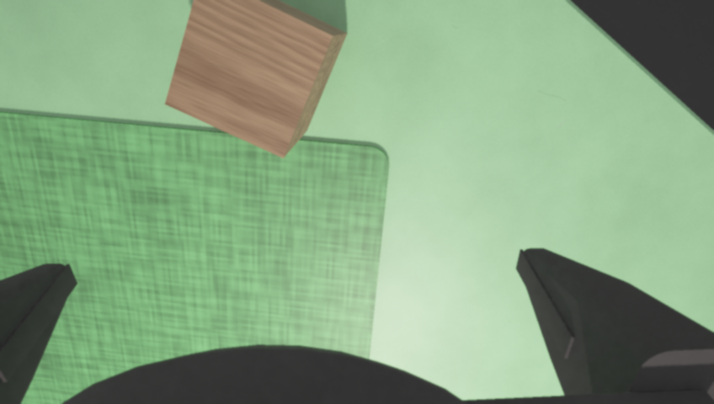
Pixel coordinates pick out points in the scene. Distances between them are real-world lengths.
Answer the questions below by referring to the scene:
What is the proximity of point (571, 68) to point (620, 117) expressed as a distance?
0.124 feet

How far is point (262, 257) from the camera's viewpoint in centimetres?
28.4

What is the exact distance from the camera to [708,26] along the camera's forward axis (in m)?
0.996

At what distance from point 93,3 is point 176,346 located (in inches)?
8.66

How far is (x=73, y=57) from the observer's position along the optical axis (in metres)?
0.251

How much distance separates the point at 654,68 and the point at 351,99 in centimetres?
107.4

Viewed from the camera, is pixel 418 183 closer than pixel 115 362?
Yes

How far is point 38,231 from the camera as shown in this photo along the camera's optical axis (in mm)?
292

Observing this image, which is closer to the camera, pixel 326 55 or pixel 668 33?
pixel 326 55

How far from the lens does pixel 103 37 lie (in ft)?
0.806

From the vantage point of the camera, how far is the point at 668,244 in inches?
10.27

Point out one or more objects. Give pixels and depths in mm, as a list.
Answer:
- block [254,69]: 189 mm

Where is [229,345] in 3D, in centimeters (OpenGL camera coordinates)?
(-8.8, -9.9, -31.2)

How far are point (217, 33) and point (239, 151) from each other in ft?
0.280

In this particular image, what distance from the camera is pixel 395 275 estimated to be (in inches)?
11.18

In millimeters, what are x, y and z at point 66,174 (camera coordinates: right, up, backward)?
(-177, 17, -275)

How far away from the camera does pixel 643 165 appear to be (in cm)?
24.6

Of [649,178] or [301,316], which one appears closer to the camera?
[649,178]
